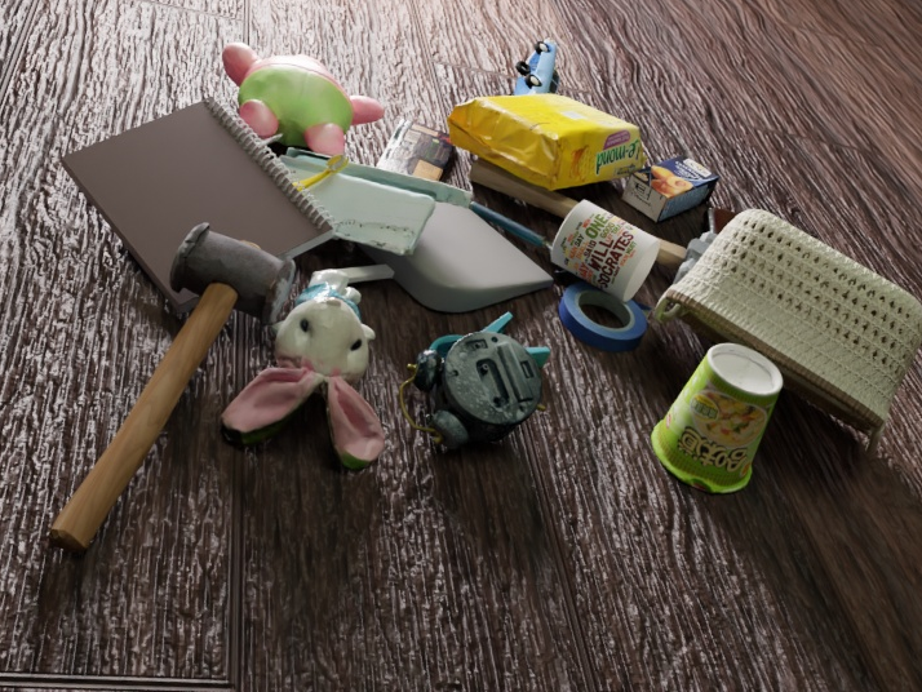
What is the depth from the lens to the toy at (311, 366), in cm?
98.8
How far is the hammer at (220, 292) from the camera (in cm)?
91.6
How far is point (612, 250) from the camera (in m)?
1.216
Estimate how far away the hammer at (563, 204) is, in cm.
135.6
